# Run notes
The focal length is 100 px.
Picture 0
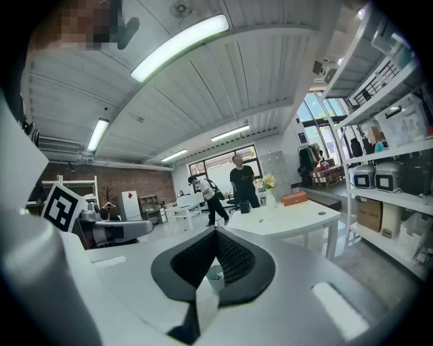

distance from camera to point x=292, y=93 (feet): 6
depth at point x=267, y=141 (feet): 13
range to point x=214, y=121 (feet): 9
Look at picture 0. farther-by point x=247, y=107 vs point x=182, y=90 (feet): 3
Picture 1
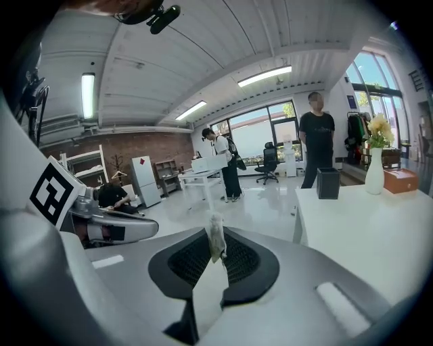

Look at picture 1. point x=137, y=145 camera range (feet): 9
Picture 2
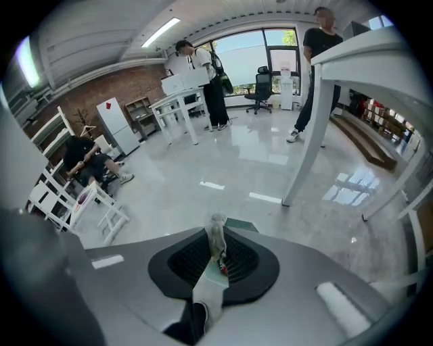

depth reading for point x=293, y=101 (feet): 7
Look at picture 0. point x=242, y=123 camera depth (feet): 10
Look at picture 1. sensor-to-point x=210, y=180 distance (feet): 7
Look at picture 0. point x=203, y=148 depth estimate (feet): 15
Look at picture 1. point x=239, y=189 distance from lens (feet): 7
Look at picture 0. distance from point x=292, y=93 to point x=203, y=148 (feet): 12
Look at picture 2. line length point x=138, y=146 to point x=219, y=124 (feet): 8
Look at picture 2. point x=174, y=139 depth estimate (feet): 7
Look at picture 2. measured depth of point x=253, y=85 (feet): 8
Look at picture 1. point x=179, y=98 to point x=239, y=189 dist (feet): 9
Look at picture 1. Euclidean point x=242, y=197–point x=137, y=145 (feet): 12
